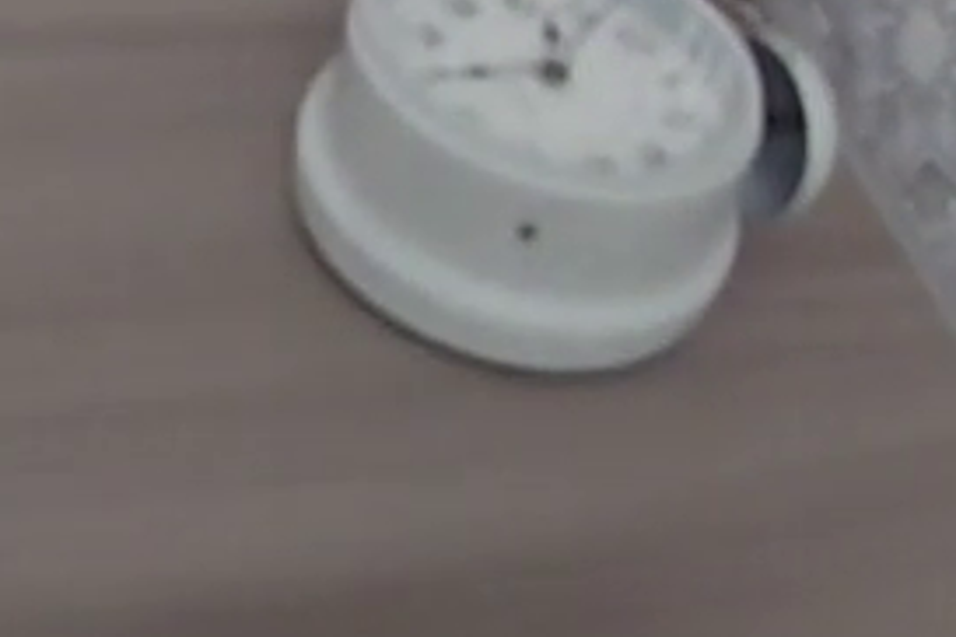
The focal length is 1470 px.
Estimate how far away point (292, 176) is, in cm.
37.1
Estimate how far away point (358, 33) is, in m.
0.33
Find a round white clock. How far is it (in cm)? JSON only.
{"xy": [537, 138], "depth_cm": 32.2}
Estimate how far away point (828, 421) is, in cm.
34.0
